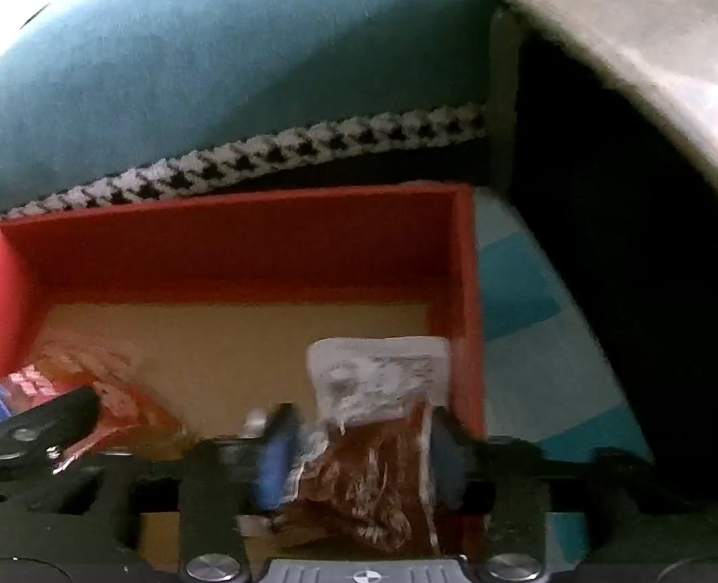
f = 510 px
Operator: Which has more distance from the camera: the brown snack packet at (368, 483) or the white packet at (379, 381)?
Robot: white packet
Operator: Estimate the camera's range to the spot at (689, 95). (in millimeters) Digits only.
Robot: 119
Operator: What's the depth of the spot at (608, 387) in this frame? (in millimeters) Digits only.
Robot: 213
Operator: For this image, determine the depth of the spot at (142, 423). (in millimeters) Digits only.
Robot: 201
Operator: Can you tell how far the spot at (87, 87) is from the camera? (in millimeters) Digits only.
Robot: 222
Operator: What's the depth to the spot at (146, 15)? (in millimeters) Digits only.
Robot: 219
